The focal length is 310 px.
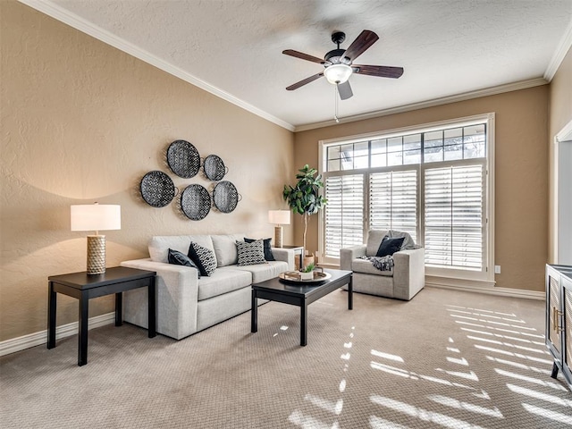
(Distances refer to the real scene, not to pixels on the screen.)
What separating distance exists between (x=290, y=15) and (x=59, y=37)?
2.15 m

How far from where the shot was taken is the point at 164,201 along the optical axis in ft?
12.2

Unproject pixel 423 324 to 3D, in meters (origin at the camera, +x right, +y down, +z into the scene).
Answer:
(1.43, 1.15, 3.18)

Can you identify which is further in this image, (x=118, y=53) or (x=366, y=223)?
(x=366, y=223)

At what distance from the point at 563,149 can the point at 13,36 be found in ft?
18.6

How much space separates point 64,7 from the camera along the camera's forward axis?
9.06ft

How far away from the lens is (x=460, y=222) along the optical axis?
465cm

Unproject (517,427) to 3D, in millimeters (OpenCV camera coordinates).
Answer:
(1243, 1143, 1638)

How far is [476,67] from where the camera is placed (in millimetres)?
3811

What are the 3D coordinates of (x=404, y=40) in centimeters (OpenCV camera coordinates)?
(124, -182, 321)

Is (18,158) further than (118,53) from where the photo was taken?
No

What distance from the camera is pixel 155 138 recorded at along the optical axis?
3.68 meters

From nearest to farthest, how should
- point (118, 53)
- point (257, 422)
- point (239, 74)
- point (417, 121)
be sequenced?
point (257, 422) < point (118, 53) < point (239, 74) < point (417, 121)

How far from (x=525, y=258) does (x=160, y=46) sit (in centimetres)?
538

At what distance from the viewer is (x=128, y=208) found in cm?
339

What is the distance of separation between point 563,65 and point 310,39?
9.33ft

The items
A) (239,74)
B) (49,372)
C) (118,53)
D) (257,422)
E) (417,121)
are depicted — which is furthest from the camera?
(417,121)

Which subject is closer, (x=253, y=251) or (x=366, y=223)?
(x=253, y=251)

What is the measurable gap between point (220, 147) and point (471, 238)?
4.00 m

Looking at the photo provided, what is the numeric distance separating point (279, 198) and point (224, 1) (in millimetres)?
3692

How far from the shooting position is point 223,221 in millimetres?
4672

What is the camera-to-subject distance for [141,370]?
2.22 m

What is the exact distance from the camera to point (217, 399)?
1871 millimetres
